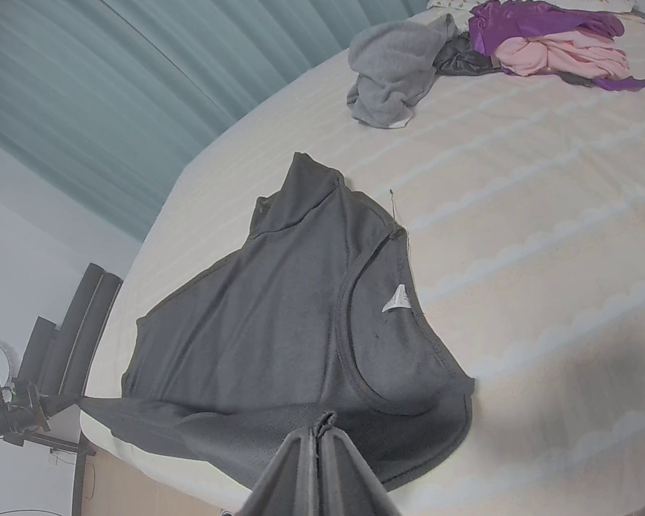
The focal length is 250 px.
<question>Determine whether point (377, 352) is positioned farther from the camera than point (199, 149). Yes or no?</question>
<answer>No</answer>
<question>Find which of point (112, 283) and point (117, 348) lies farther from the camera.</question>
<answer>Point (112, 283)</answer>
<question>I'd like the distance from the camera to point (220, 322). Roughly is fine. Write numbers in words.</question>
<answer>Thirteen inches</answer>
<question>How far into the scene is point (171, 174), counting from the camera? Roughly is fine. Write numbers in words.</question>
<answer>Seventy-one inches</answer>
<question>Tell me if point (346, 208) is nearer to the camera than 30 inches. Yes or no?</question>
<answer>Yes</answer>
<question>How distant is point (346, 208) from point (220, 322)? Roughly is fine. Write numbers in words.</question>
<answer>Nine inches</answer>
